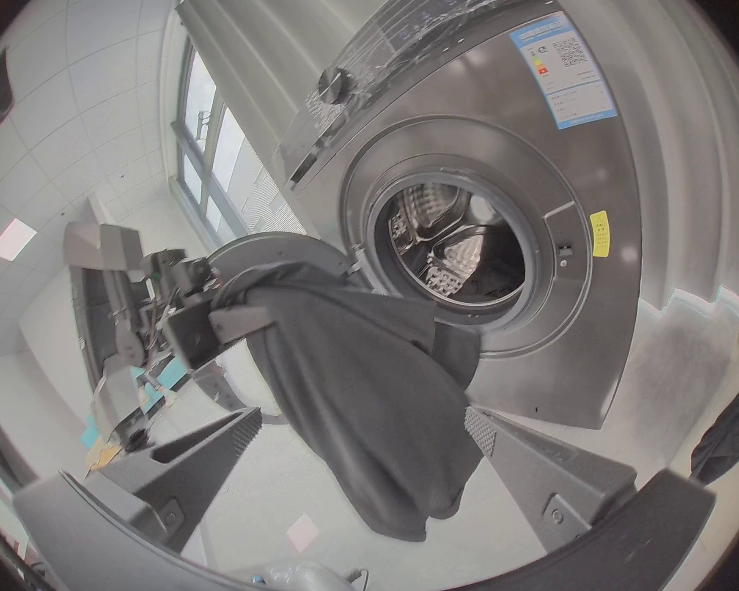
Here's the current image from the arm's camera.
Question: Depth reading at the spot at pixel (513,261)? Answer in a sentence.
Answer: In this image, the depth of the spot at pixel (513,261) is roughly 55.8 cm.

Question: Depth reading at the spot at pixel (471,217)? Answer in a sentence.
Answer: In this image, the depth of the spot at pixel (471,217) is roughly 55.8 cm.

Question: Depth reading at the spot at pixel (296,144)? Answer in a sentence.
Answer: In this image, the depth of the spot at pixel (296,144) is roughly 37.4 cm.

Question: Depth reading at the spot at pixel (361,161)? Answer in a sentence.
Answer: In this image, the depth of the spot at pixel (361,161) is roughly 32.9 cm.

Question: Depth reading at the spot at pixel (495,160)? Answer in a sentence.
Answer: In this image, the depth of the spot at pixel (495,160) is roughly 21.3 cm.

